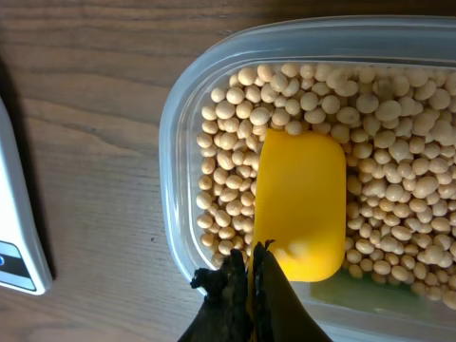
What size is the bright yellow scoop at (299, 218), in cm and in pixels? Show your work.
Physical size ≈ 5.7 cm
Endpoints: (297, 281), (304, 133)
Size in the image = √((304 − 297)² + (281 − 133)²) = 148 px
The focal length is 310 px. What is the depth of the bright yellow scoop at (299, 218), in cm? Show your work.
Depth = focal length × physical size / size in the image = 310 × 5.7 / 148 = 11.9 cm
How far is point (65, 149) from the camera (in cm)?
22.1
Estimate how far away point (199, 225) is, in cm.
13.7
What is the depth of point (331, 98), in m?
0.116
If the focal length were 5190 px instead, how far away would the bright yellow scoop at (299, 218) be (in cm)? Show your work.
Depth = focal length × physical size / size in the image = 5190 × 5.7 / 148 = 199.9 cm
